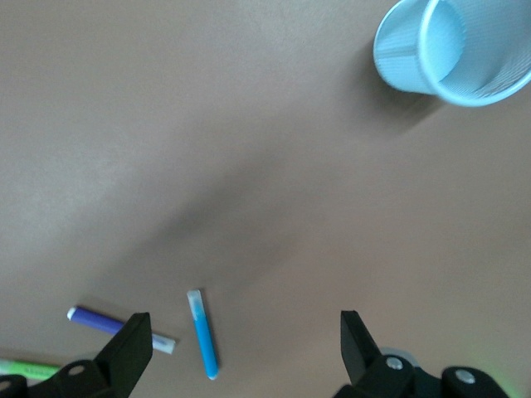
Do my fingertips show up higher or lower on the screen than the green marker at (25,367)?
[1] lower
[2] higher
2
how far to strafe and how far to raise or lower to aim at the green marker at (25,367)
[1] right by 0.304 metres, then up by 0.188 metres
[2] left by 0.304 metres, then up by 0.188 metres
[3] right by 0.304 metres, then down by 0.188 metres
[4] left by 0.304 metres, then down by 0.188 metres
4
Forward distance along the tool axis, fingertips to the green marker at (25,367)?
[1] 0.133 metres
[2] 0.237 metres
2
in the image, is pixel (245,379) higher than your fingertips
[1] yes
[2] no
2
